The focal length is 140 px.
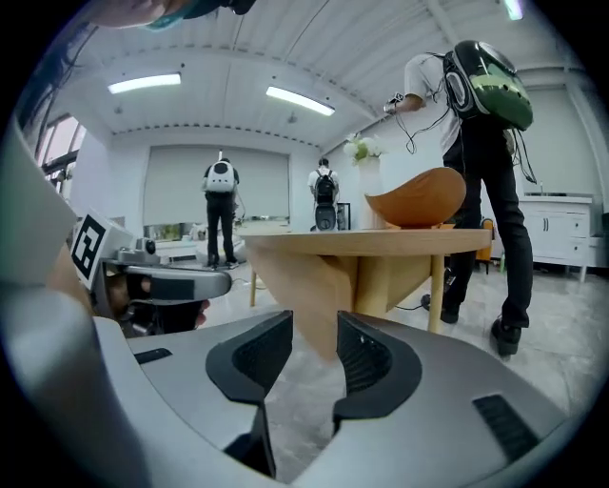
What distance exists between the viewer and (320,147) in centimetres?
369.5

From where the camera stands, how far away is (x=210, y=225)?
1661 mm

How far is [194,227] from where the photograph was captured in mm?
2563

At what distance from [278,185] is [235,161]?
118.9cm

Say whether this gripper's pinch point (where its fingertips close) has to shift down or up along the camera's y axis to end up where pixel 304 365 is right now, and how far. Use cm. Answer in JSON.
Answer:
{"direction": "down", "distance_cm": 38.6}

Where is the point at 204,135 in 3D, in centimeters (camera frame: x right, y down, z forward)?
(-237.5, -237.6, 231.2)

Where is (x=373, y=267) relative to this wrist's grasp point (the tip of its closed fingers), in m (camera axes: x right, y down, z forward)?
(0.070, -0.028, 0.031)

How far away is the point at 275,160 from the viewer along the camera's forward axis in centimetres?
334.5

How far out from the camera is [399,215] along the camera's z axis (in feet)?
0.838

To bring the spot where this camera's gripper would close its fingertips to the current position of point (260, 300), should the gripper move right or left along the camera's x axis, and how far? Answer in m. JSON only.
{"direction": "left", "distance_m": 0.347}

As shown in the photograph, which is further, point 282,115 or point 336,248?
point 282,115

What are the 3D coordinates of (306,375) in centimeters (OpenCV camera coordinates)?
(-1.5, 44.4, 38.3)

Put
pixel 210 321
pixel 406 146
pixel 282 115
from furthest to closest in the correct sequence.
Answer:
pixel 282 115, pixel 406 146, pixel 210 321

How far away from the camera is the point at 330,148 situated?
3.383m

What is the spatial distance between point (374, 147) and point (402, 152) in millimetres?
2544

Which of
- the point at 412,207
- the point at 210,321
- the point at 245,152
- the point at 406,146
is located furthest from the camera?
the point at 245,152

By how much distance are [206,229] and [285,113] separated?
9.441 ft

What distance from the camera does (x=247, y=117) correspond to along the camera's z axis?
2.276 m

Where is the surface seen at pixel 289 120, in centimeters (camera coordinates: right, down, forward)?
(-38.7, -221.0, 212.9)

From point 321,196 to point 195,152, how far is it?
310.3cm

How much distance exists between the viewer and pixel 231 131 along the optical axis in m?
2.566

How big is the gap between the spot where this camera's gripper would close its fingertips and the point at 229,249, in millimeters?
1975

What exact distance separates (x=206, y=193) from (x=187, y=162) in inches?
77.19

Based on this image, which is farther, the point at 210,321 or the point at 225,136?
the point at 225,136

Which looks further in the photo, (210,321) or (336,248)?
(210,321)

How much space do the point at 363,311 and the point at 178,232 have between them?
12.263ft

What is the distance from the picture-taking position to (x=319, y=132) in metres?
2.995
